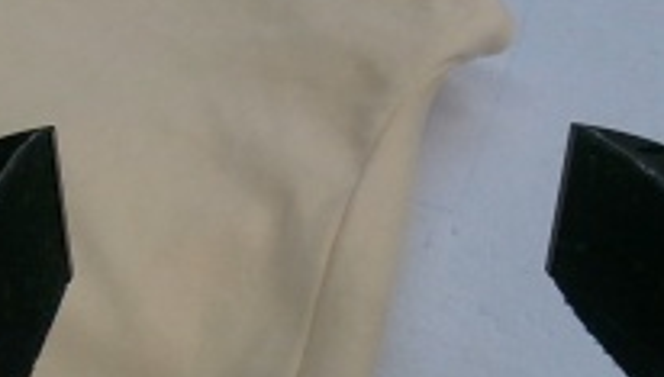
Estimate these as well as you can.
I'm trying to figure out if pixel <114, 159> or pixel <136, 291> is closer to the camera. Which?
Pixel <136, 291>.
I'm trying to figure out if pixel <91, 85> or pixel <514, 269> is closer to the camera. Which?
Pixel <514, 269>.
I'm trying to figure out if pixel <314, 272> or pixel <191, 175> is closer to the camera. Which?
Pixel <314, 272>.
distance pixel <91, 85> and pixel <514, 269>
~15.0 centimetres.
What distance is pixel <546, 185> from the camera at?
~22.7 centimetres.
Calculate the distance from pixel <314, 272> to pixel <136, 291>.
~4.7 centimetres.
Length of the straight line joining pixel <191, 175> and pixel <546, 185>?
~11.0 centimetres.
